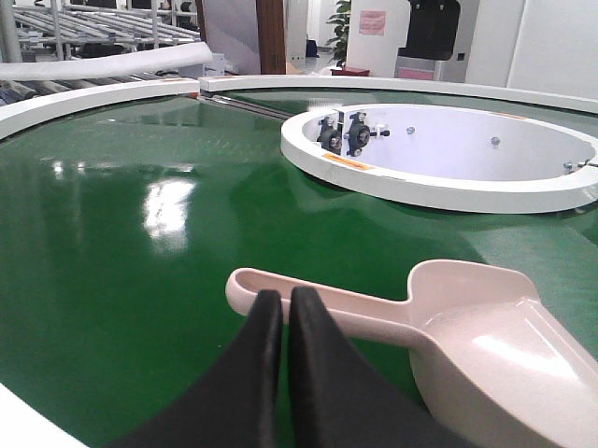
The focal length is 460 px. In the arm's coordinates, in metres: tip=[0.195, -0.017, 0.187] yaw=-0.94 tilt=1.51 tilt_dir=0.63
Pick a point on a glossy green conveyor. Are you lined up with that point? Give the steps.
Glossy green conveyor: pixel (141, 281)
Going straight down, the gripper lands: below the picture
Gap right in the picture ≈ -0.125 m
Gap up in the picture ≈ 0.268 m
Picture right, in the arm's axes = (cos(yaw), sin(yaw)) = (cos(-0.94), sin(-0.94)) = (0.590, -0.808)
Picture up, in the arm's axes = (-sin(yaw), cos(yaw)) = (0.808, 0.590)
Move = gap right × picture right + gap up × picture up = -0.125 × (0.590, -0.808) + 0.268 × (0.808, 0.590) = (0.143, 0.259) m
Goal = tip + move = (0.195, -0.017) + (0.143, 0.259) = (0.338, 0.242) m
Length of the move = √(0.143² + 0.259²) = 0.296 m
Lined up (within 0.02 m)? 0.296 ≥ 0.02, so no
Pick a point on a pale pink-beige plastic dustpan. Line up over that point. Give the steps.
Pale pink-beige plastic dustpan: pixel (486, 346)
Going straight down, the gripper lands: below the picture
Gap right in the picture ≈ 0.167 m
Gap up in the picture ≈ 0.184 m
Picture right, in the arm's axes = (cos(yaw), sin(yaw)) = (cos(-0.94), sin(-0.94)) = (0.590, -0.808)
Picture up, in the arm's axes = (-sin(yaw), cos(yaw)) = (0.808, 0.590)
Move = gap right × picture right + gap up × picture up = 0.167 × (0.590, -0.808) + 0.184 × (0.808, 0.590) = (0.247, -0.026) m
Goal = tip + move = (0.195, -0.017) + (0.247, -0.026) = (0.442, -0.043) m
Length of the move = √(0.247² + (-0.026)²) = 0.248 m
Lined up already (within 0.02 m)? 0.248 ≥ 0.02, so no
